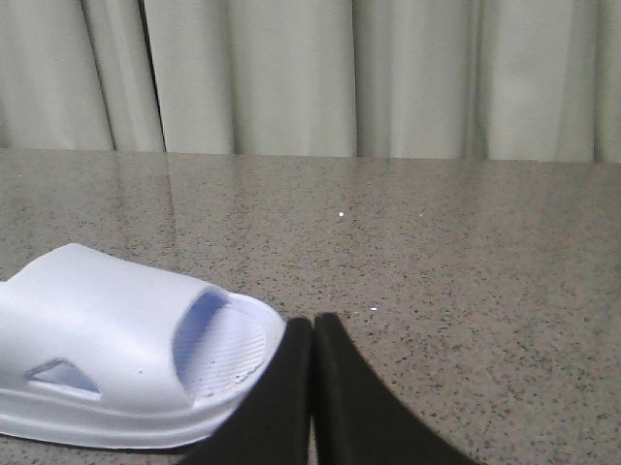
The camera is separated from the point at (368, 83) by 61.0 centimeters.
Seen from the camera, the point at (172, 427) lies at a depth of 19.1 centimeters.
The Euclidean distance from the point at (533, 256) to the point at (178, 404) measures 27.8 centimeters.
The estimated depth of the point at (454, 137) from the camera is 60.9 centimeters.
Of the two, the point at (533, 256) and the point at (178, 404), the farther is the point at (533, 256).
